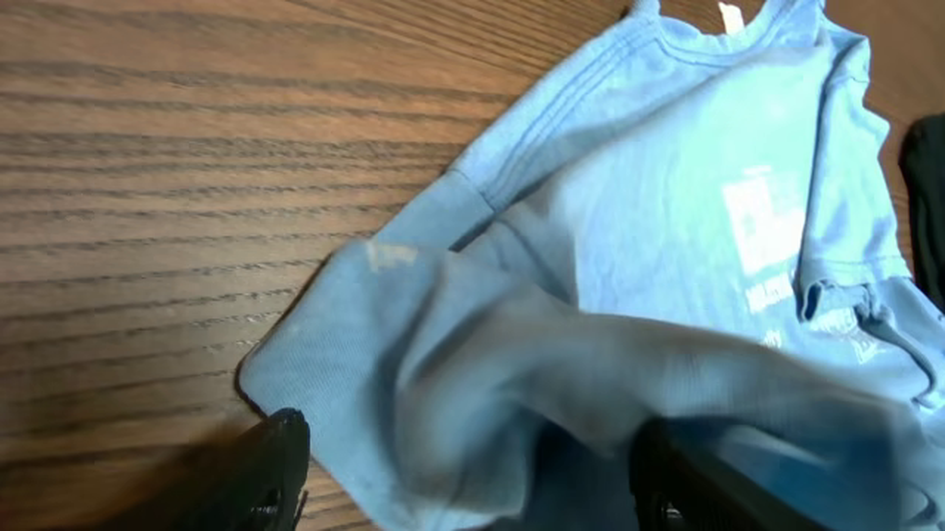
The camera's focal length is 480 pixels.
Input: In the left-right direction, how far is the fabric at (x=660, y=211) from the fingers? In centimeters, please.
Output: 8.7 cm to the right.
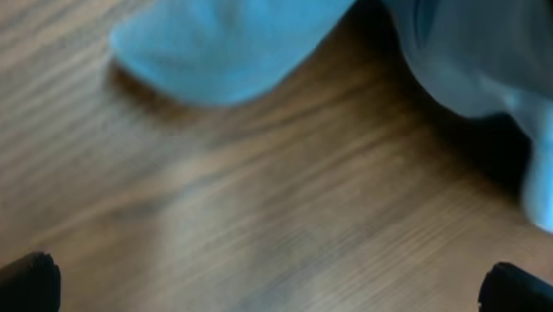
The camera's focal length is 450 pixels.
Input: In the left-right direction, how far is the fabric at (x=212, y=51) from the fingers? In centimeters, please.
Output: 2.5 cm to the left.
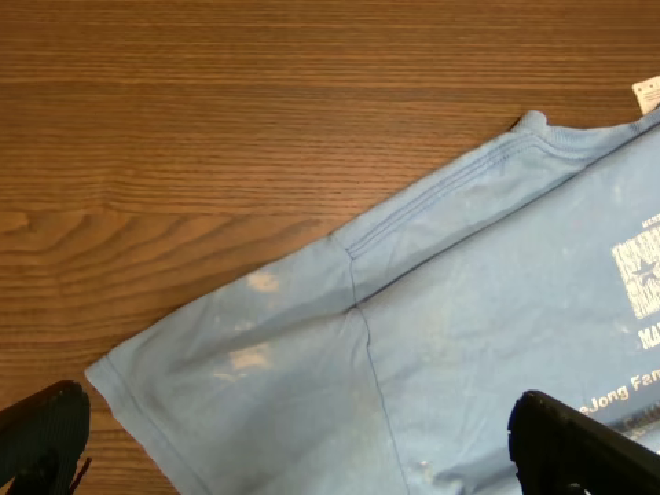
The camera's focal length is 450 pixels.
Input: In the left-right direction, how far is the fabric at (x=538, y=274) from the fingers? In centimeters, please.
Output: 15.4 cm to the right.
